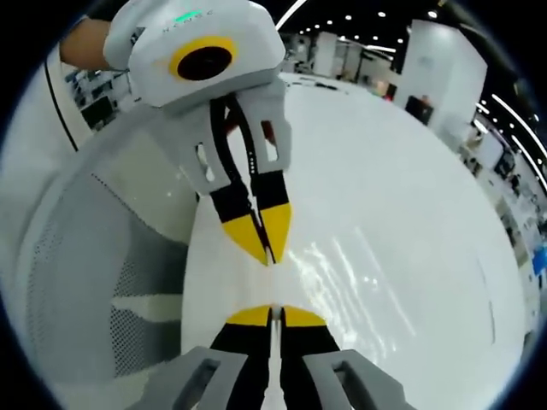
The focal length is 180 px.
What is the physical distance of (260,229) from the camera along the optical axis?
12.6 centimetres

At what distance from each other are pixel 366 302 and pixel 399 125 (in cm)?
69.6

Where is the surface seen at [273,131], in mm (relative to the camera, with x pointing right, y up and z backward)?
(-1, 50, -99)

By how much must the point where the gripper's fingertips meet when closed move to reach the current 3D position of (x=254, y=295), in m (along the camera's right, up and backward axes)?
(-0.032, -0.027, -0.045)

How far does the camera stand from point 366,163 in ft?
1.048

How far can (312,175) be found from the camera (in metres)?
0.282

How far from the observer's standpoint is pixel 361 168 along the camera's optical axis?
308 mm

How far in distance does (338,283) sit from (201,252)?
16.0cm

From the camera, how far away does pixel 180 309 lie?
16.4 cm

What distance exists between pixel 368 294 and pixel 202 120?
23.0 cm

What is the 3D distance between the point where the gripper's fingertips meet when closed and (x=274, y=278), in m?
0.059

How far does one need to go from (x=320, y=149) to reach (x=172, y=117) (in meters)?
0.297

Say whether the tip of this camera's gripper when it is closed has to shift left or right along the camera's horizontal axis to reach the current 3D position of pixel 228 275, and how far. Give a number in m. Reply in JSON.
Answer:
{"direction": "left", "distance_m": 0.060}

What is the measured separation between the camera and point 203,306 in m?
0.160

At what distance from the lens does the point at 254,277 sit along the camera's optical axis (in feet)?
0.605

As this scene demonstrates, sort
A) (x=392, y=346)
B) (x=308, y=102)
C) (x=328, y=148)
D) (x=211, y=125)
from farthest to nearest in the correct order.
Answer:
(x=308, y=102) > (x=328, y=148) > (x=392, y=346) > (x=211, y=125)

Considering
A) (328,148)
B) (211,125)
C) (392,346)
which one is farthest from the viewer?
(328,148)

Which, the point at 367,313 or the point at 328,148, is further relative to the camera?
the point at 328,148

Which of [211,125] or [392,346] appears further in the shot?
[392,346]

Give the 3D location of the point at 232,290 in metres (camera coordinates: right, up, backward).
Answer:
(-0.043, -0.079, -0.174)

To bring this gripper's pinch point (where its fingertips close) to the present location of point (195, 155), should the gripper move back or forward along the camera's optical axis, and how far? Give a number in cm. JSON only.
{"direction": "back", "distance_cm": 2.7}

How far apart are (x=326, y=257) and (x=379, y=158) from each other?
0.281 m

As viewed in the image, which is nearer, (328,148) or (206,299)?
(206,299)

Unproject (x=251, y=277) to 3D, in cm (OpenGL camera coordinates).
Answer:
(-2.4, -6.6, -18.4)

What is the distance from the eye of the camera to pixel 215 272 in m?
0.184

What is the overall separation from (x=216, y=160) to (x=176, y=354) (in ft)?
0.660

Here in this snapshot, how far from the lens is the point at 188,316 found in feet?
0.496
